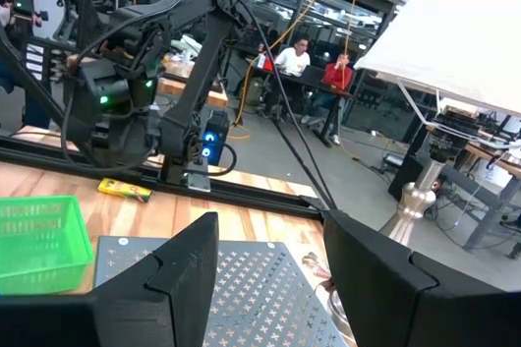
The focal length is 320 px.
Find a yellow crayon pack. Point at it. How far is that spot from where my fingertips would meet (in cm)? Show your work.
Where the fingertips would meet: pixel (278, 229), depth ≈ 10.9 cm
Yellow crayon pack: pixel (113, 187), depth ≈ 62.7 cm
Ahead = object depth − fingertip depth = 62.7 − 10.9 = 51.8 cm
Right of the fingertips ≈ -27.2 cm
Down from the fingertips ≈ 0.5 cm
Total distance = √(ahead² + right² + down²) = √(51.8² + (-27.2)² + 0.5²) = 58.5 cm
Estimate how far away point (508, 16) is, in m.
0.29
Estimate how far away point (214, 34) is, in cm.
60.3
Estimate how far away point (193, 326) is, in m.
0.07
